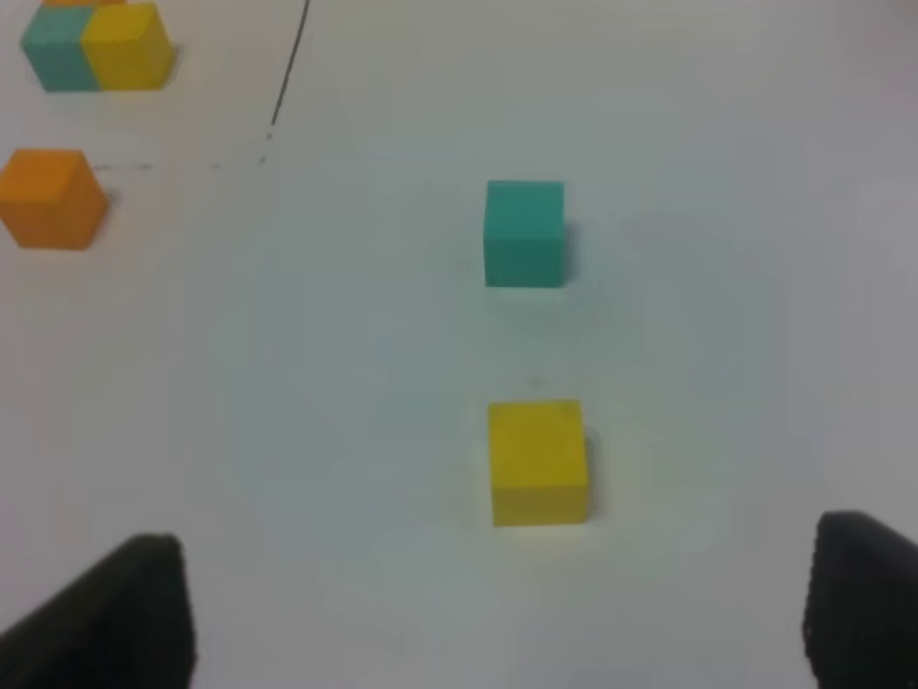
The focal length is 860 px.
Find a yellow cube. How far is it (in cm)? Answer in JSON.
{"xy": [538, 461], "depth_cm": 35.5}
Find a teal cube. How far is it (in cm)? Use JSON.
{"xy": [524, 234], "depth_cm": 43.1}
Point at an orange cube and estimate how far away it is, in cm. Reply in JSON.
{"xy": [50, 198], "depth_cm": 45.6}
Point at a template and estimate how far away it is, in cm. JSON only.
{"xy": [96, 48], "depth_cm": 54.3}
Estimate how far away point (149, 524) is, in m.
0.382
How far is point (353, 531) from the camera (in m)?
0.374
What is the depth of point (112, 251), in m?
0.489
